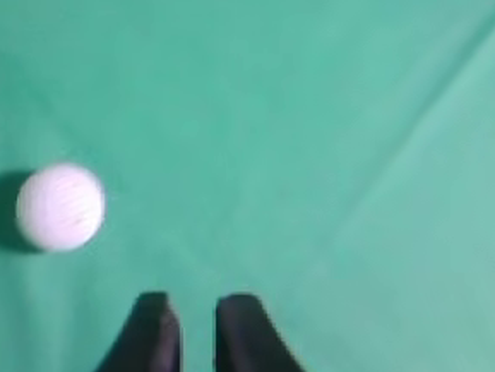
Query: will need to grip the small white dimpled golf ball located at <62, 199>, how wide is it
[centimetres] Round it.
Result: Roughly 4 centimetres.
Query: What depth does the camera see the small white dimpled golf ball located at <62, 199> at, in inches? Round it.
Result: Roughly 15 inches.
